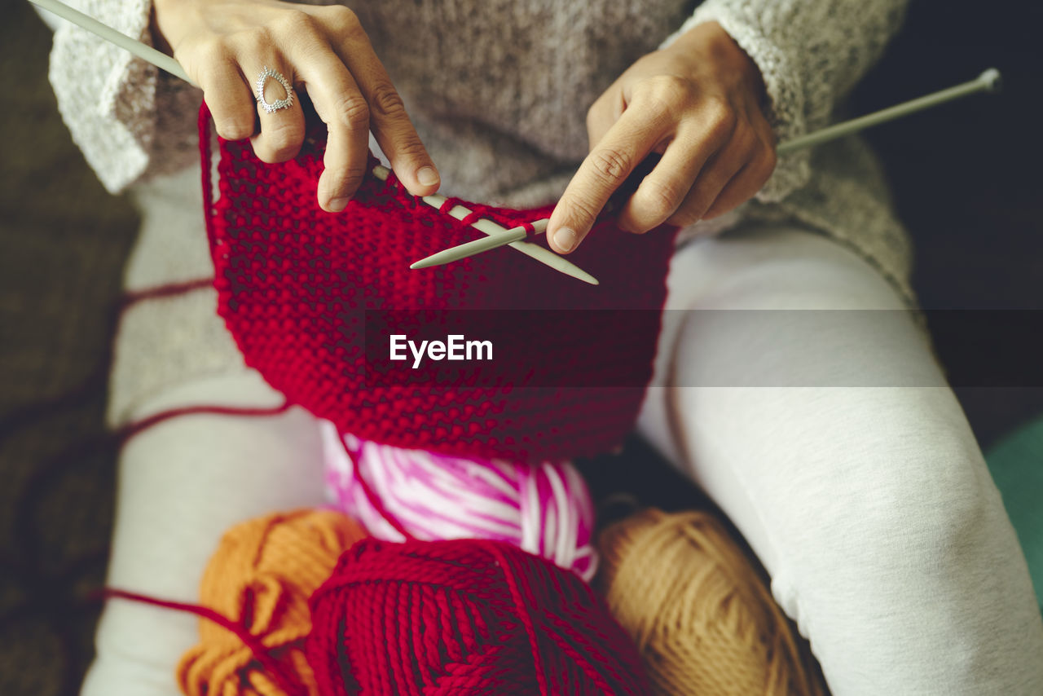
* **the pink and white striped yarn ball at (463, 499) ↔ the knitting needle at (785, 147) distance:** 9.1 inches.
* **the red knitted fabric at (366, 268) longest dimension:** 8.4 inches.
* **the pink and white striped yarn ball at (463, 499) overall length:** 5.5 inches.
